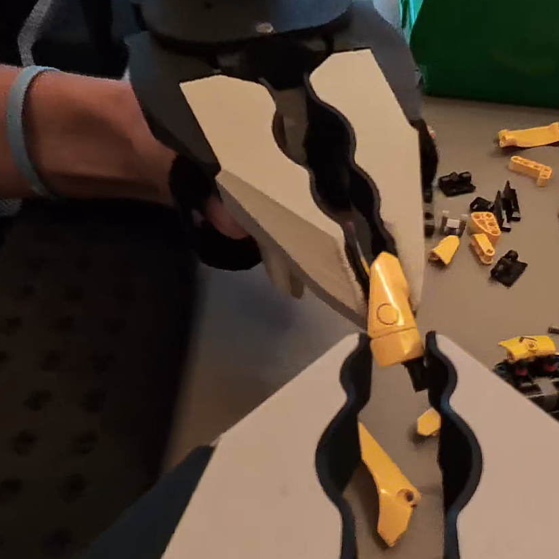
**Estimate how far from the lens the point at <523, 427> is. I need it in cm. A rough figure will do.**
About 9 cm.

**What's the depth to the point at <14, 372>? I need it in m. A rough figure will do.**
About 0.27 m.

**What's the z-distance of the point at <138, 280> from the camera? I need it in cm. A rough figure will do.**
About 31 cm.

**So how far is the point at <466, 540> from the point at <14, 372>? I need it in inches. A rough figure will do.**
About 10 in.

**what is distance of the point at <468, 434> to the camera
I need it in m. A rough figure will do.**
About 0.09 m.

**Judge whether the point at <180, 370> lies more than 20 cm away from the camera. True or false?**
True.

